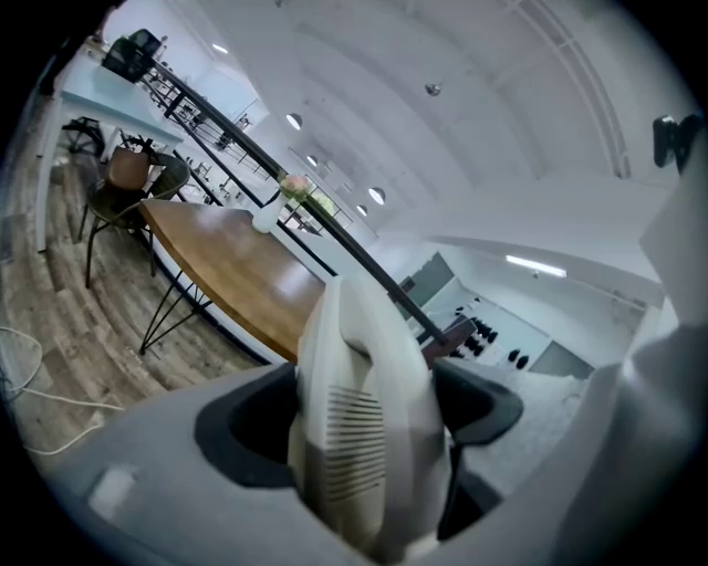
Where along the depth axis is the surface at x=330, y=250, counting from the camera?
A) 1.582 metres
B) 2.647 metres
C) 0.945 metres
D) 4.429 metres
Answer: B
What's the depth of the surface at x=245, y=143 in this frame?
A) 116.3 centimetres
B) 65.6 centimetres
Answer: B
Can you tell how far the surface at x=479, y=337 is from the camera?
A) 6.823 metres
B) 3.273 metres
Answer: B
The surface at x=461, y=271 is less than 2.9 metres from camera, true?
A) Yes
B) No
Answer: B
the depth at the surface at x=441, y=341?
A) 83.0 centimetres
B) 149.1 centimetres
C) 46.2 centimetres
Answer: B
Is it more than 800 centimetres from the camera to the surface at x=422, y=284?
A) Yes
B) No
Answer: B
